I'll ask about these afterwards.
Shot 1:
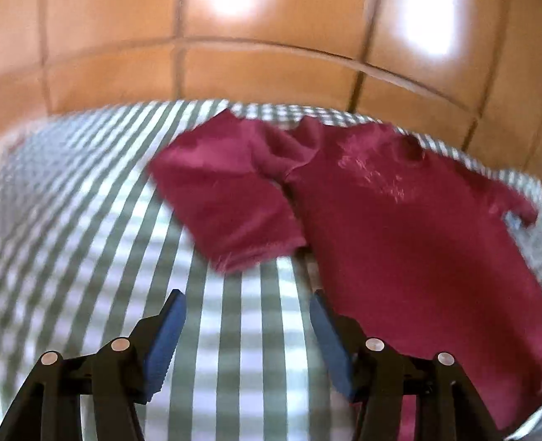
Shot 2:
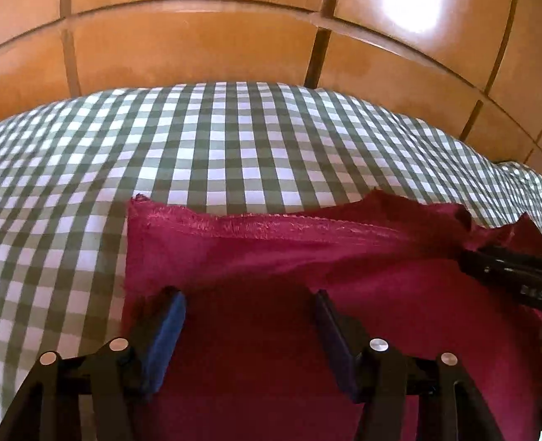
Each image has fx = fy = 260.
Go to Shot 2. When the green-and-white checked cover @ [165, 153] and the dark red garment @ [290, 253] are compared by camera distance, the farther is the green-and-white checked cover.
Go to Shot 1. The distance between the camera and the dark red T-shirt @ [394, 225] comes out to 22.8 cm.
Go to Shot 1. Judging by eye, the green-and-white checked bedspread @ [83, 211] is 19.5 cm from the camera.
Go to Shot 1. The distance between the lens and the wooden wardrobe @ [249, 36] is 44.9 cm.
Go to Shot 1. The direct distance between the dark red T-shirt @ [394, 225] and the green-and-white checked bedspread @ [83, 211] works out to 29.9 cm.
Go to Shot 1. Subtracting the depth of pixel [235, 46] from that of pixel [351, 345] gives -38.6 cm.
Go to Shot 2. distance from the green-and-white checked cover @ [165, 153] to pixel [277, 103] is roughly 16.9 cm
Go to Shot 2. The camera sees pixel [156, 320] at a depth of 8.0 cm.
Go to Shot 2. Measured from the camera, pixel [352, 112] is 34.5 cm away.
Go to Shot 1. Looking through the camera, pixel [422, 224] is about 23.6 cm away.
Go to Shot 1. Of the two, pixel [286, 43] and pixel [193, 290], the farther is pixel [286, 43].
